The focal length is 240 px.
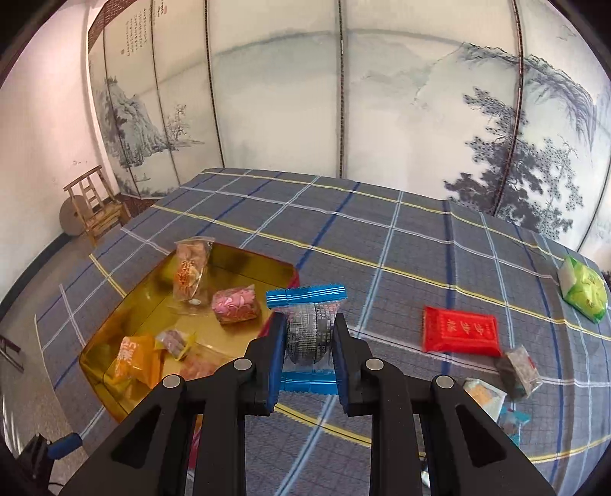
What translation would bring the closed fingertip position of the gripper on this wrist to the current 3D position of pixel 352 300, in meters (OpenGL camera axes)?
(0.054, -0.014, -0.149)

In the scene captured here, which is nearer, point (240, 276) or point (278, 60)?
point (240, 276)

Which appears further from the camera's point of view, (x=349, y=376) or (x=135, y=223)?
(x=135, y=223)

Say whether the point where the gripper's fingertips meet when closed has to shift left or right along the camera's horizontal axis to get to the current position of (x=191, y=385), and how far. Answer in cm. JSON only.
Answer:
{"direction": "left", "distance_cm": 4.1}

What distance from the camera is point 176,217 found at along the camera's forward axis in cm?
45.6

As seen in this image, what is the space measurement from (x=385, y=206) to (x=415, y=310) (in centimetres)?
25.7

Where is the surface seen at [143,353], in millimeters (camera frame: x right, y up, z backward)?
(-175, -101, -192)

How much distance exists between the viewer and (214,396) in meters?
0.06

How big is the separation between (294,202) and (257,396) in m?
0.43

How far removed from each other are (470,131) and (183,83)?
1.09 m

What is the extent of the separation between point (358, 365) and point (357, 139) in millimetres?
673

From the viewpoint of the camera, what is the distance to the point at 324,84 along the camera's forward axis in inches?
21.17

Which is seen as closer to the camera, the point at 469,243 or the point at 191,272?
the point at 191,272

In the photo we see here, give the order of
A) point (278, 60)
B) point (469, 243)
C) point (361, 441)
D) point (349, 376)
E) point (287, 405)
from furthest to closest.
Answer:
1. point (278, 60)
2. point (469, 243)
3. point (287, 405)
4. point (361, 441)
5. point (349, 376)

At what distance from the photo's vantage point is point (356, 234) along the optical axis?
381 millimetres

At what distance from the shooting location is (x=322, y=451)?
5.89 inches

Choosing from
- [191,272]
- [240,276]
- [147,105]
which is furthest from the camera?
[147,105]

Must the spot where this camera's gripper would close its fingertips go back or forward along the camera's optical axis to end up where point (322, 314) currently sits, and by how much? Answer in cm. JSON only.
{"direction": "back", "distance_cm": 1.8}

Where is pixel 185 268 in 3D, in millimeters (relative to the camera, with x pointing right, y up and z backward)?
(-150, -12, -265)

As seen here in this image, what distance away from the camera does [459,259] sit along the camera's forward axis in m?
0.32

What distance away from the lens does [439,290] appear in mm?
280

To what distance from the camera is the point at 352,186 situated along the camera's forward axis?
52.4cm

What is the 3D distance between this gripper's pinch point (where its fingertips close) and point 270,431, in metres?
0.13

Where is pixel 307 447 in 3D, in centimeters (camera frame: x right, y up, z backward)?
(0.1, -16.2, -15.3)

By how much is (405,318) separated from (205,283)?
0.25m

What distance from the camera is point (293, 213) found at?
436 millimetres

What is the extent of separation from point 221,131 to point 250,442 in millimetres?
949
